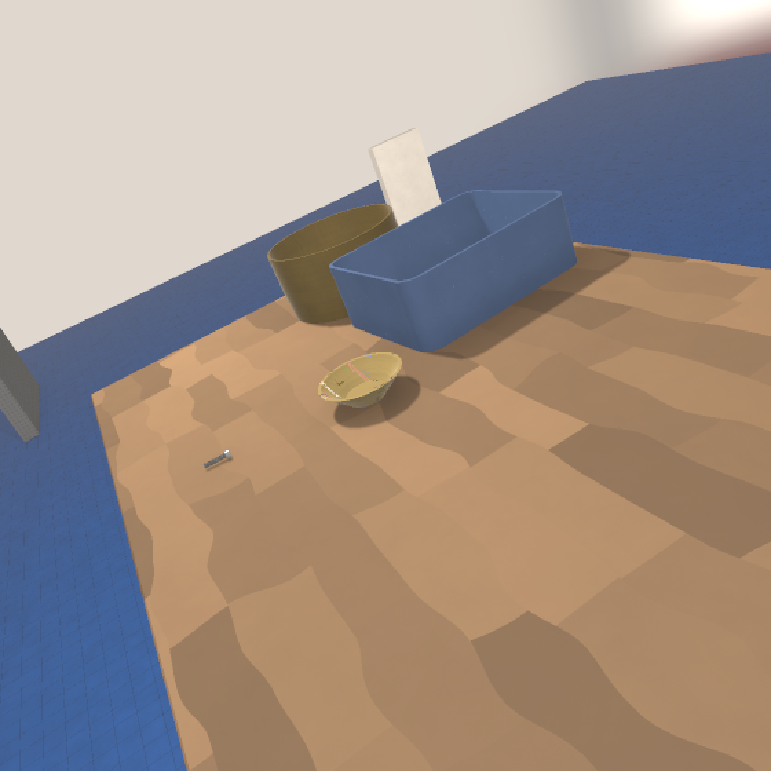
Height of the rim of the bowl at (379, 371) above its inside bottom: 0.020m
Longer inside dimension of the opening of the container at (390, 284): 0.241m
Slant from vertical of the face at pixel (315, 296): 2 degrees
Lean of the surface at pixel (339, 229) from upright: 1 degree
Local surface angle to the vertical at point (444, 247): 0 degrees
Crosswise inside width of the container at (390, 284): 0.196m
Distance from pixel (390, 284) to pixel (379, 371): 0.098m
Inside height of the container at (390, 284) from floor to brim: 0.085m
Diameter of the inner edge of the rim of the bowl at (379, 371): 0.088m
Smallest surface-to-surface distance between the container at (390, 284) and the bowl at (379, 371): 0.045m
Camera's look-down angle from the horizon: 26 degrees
